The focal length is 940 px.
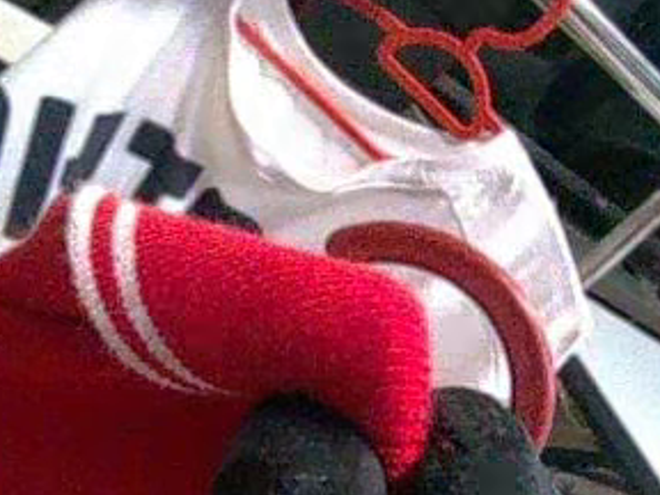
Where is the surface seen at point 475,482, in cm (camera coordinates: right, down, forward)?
(1.1, 1.9, 7.2)

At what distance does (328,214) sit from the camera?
22.06 inches

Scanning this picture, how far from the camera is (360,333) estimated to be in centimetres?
7.7

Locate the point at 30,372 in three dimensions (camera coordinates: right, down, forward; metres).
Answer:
(-0.033, 0.014, 0.101)

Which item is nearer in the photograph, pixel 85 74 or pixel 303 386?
pixel 303 386

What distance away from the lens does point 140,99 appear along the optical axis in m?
0.539

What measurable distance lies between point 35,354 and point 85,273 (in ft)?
0.067

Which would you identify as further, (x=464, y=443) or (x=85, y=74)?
(x=85, y=74)

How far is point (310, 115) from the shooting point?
54.8cm

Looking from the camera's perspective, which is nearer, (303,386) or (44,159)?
(303,386)

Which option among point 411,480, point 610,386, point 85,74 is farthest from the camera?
point 610,386

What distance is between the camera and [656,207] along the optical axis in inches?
28.08

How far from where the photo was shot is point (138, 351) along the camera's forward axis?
8.4 centimetres

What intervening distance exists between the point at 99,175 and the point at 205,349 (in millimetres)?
490

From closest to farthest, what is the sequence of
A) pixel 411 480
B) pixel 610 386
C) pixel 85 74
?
pixel 411 480, pixel 85 74, pixel 610 386

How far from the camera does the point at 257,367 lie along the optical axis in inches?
3.17

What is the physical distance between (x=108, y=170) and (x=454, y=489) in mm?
506

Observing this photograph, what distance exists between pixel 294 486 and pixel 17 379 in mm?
47

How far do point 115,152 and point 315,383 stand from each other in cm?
49.3

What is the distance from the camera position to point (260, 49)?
0.534 m

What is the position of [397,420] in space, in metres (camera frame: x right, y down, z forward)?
(0.006, 0.014, 0.076)

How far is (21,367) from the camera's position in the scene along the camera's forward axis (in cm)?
10.1

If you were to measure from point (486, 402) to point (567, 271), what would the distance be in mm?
488
